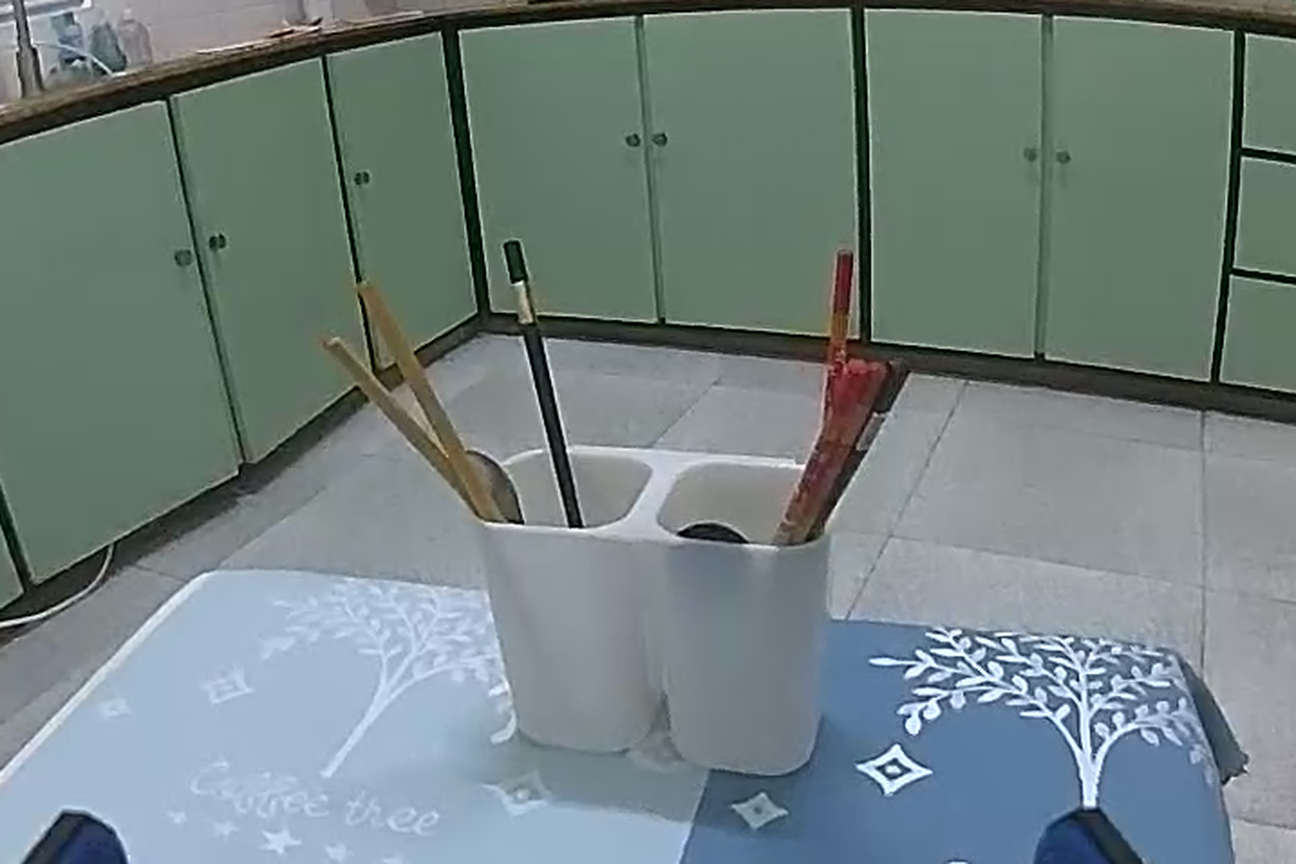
Question: Can I get the width of the white utensil holder at pixel (624, 620), in inches? Number only.
Answer: 5.6

Question: Camera-wise, the sink tap or the white utensil holder at pixel (624, 620), which is closer?
Answer: white utensil holder

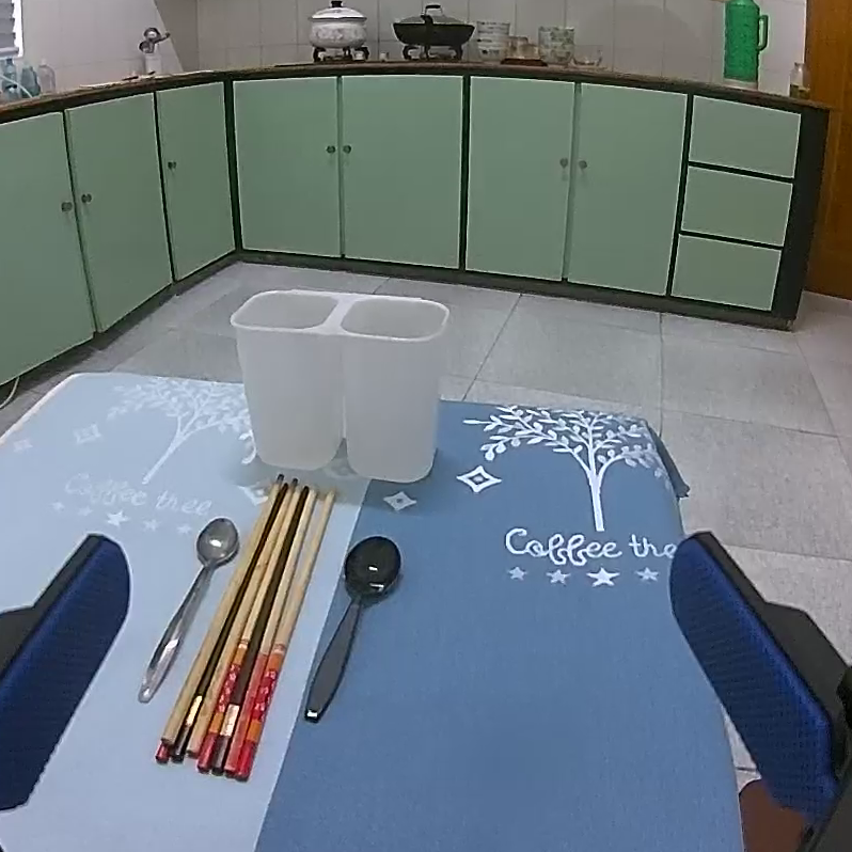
Question: Can I get the width of the white two-compartment holder, in inches? Number only.
Answer: 5.7

